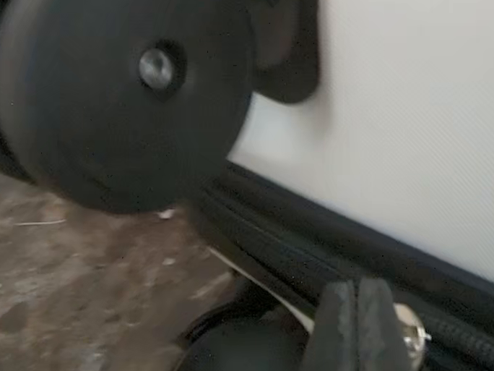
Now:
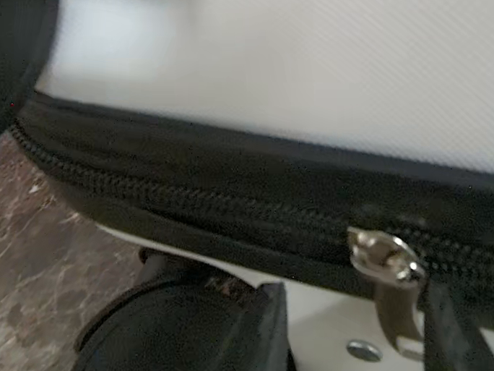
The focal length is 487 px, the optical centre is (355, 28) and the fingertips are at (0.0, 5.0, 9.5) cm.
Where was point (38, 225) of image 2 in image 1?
[171, 297]
